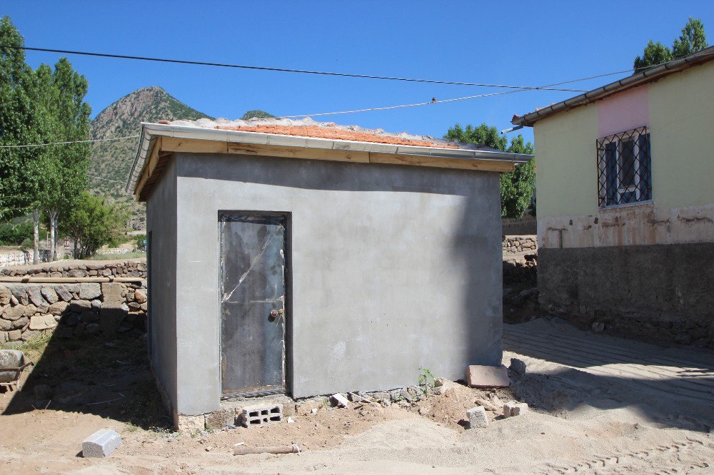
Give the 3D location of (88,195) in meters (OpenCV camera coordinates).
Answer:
(-16.96, -2.64, 32.38)

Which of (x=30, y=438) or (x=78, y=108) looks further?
(x=78, y=108)

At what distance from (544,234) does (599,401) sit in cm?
641

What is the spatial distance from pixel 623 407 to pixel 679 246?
15.0 ft

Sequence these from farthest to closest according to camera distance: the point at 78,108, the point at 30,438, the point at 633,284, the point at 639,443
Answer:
1. the point at 78,108
2. the point at 633,284
3. the point at 30,438
4. the point at 639,443

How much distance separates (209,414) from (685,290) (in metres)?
8.19

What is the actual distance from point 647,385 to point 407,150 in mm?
4498

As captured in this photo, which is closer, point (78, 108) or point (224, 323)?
point (224, 323)

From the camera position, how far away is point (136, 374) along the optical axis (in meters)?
8.29

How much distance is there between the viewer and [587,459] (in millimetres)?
4535

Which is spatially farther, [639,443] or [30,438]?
[30,438]

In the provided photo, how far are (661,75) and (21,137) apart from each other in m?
19.8

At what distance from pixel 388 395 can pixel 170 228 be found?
3.21 meters

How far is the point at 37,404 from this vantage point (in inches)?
274

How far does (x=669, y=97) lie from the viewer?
9.26m

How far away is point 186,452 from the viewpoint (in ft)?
15.9

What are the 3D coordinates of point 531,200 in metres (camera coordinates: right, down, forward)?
(9.95, -2.14, 29.25)

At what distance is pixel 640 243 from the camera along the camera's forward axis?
977cm

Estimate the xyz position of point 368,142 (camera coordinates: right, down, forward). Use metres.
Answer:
(0.14, -1.13, 6.08)

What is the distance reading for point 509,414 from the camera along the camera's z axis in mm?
5602

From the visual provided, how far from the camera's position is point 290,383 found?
5.78m

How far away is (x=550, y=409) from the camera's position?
19.5ft

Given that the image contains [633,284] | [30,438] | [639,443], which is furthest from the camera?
[633,284]
